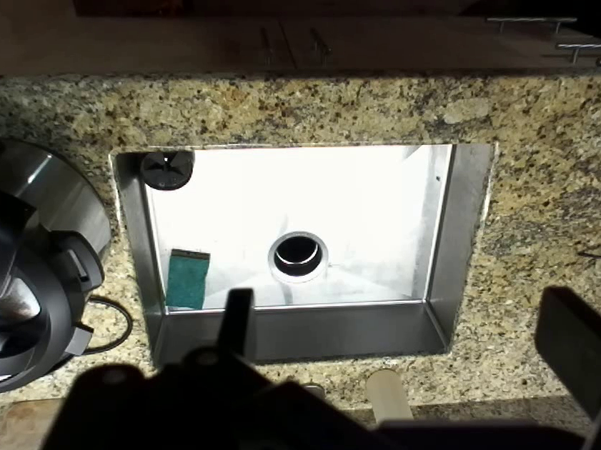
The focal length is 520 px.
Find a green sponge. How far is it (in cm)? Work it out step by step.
Location: (189, 262)
Edge pixels: (168, 277), (205, 281)
Size in pixels = √((205 − 168)² + (281 − 277)²) = 37 px
Physical size ≈ 6.4 cm
Depth = focal length × physical size / size in pixels = 520 × 6.4 / 37 = 89.9 cm
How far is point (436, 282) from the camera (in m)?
0.970
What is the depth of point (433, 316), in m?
0.997
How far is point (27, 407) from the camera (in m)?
0.873
